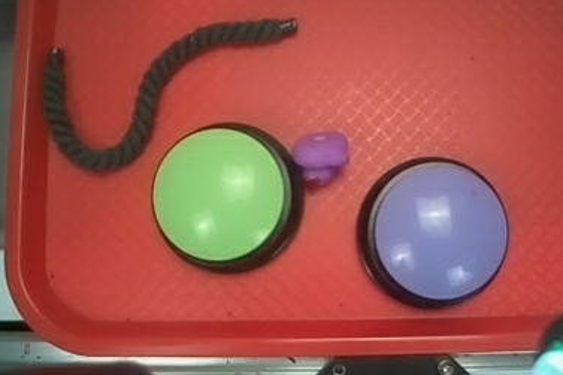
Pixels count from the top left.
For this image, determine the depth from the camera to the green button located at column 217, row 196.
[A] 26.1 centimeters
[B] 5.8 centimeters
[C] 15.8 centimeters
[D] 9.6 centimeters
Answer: A
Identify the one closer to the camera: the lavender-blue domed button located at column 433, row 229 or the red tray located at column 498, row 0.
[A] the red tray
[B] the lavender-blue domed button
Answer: B
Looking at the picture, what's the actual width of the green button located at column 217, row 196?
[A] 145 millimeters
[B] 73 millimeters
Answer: B
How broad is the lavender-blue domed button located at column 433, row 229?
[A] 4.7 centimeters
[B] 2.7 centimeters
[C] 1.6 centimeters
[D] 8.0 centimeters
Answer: D
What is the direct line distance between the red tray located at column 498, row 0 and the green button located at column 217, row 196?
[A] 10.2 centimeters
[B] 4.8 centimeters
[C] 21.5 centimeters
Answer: C
